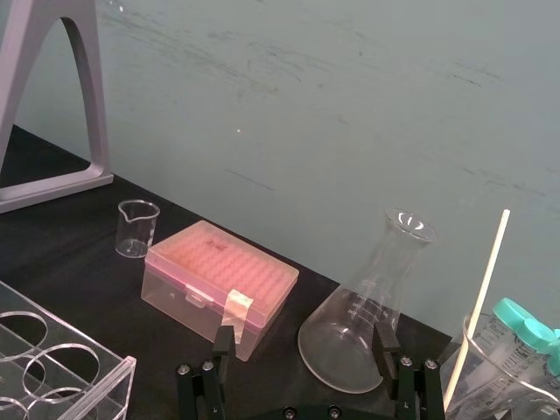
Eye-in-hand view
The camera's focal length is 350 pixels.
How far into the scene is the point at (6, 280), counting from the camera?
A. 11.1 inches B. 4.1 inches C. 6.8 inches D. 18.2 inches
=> A. 11.1 inches
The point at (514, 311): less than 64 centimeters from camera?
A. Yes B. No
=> A. Yes
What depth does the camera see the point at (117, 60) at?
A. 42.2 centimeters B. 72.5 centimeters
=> B. 72.5 centimeters
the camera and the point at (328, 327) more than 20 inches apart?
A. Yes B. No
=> B. No
